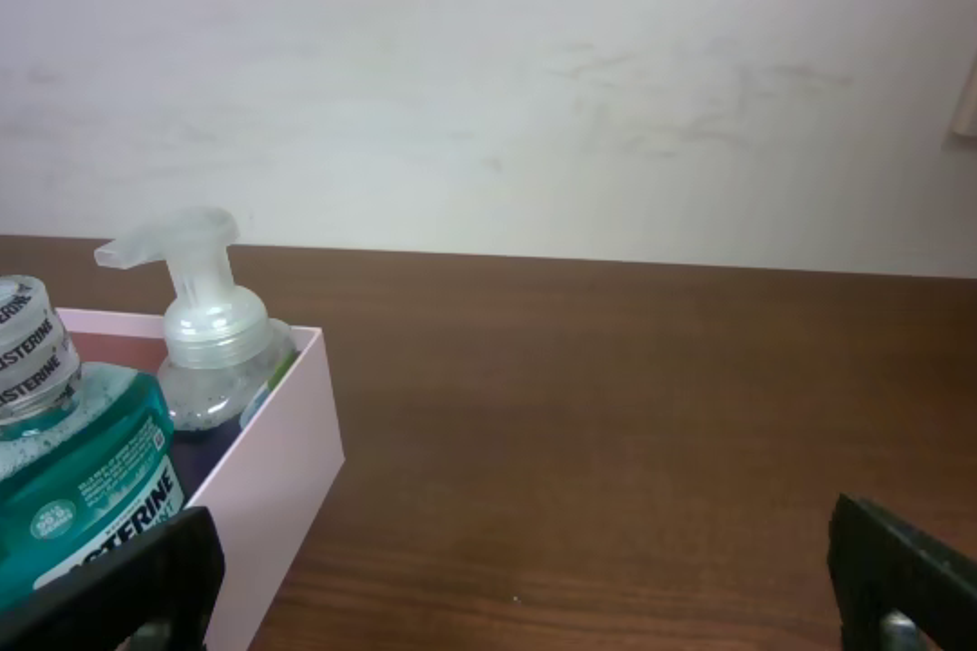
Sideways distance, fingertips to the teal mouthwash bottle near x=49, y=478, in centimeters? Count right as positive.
-12.9
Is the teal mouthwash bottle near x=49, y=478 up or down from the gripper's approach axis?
down
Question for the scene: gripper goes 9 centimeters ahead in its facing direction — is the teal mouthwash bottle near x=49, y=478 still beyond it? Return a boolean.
false
